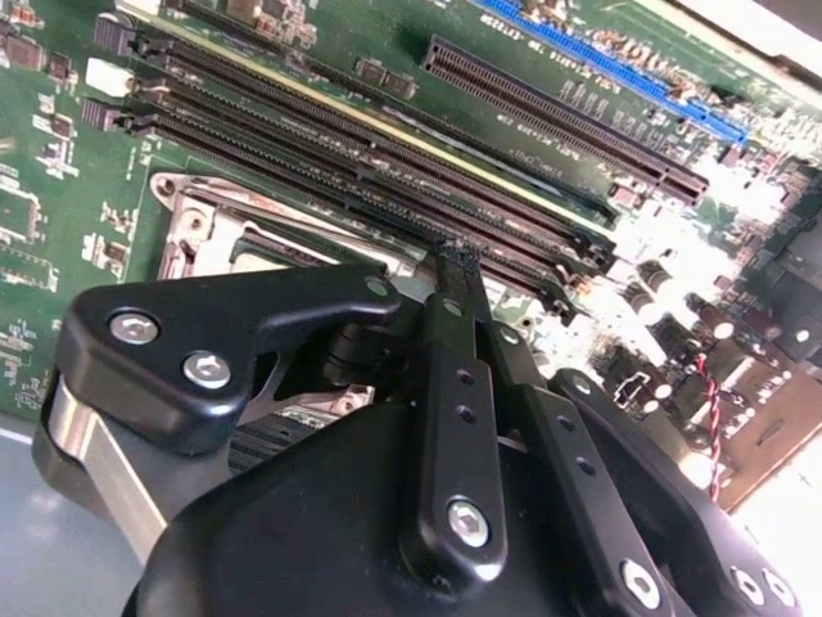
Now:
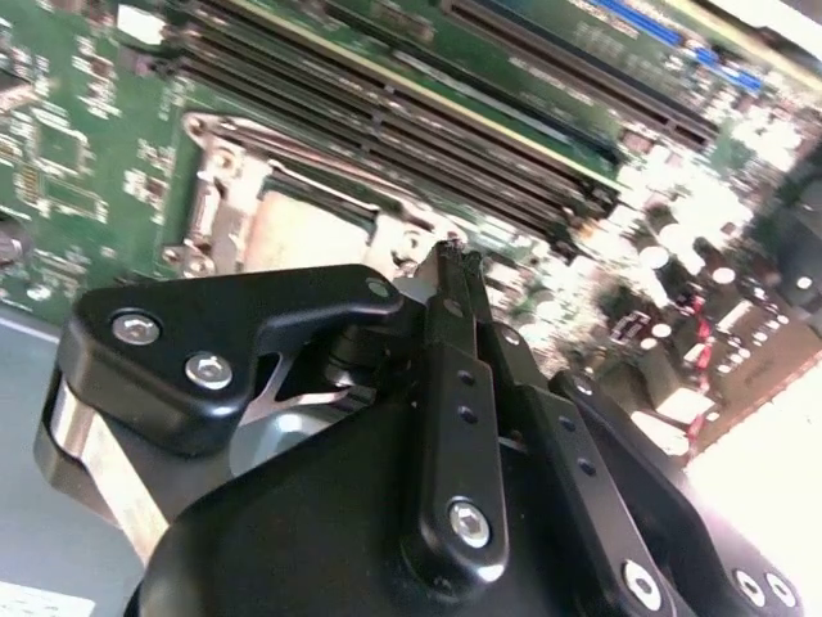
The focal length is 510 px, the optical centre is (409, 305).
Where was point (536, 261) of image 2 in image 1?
[528, 322]
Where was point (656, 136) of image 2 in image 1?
[647, 191]
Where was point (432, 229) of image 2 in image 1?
hidden
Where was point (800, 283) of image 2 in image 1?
[799, 336]
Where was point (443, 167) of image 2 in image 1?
[430, 226]
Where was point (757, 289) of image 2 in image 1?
[753, 344]
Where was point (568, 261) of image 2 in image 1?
[564, 320]
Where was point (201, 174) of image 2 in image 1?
[167, 237]
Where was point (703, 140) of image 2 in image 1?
[695, 193]
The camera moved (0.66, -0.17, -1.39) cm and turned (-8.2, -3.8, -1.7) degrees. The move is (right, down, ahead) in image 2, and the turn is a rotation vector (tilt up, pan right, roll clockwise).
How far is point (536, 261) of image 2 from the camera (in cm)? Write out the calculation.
Same point in image 1: (528, 322)
Lens distortion: small
Corrected for the turn = (528, 322) rotated by (8.2, 3.8, 1.7) degrees = (566, 253)
Parallax in x = 566 - 536 = 30 px
Pixels from centre = 566 - 409 = 157 px
Depth = (focal length × move right - pixels from centre × move ahead) / parallax = (510 × 0.66 - 157 × (-1.39)) / 30 = (336.6 - (-218.23)) / 30 = 554.83 / 30 = 18.5 cm
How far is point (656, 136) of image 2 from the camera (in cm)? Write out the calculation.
Same point in image 1: (647, 191)
Lens distortion: small
Corrected for the turn = (647, 191) rotated by (8.2, 3.8, 1.7) degrees = (706, 114)
Parallax in x = 706 - 656 = 50 px
Pixels from centre = 706 - 409 = 297 px
Depth = (focal length × move right - pixels from centre × move ahead) / parallax = (510 × 0.66 - 297 × (-1.39)) / 50 = (336.6 - (-412.83)) / 50 = 749.43 / 50 = 15.0 cm
